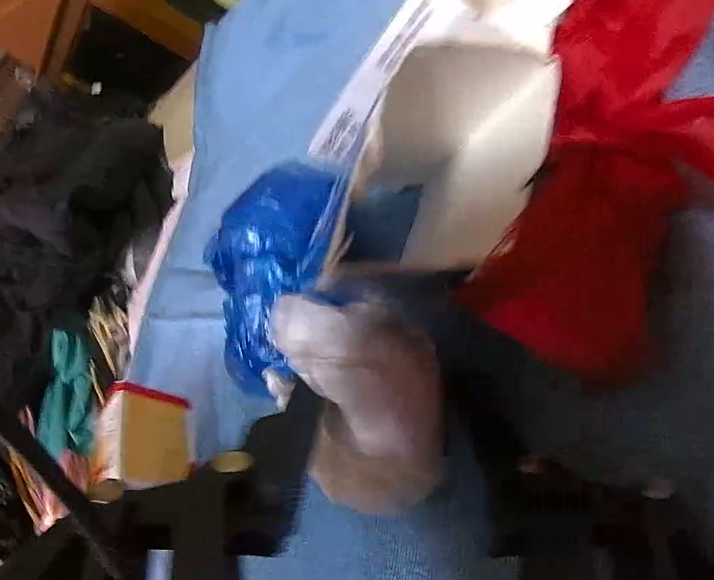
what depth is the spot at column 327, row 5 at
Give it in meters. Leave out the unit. 0.39
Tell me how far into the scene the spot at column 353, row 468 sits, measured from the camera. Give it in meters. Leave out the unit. 0.11
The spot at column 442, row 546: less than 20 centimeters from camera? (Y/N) Y.
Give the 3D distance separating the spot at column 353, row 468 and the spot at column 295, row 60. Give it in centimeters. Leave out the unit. 42
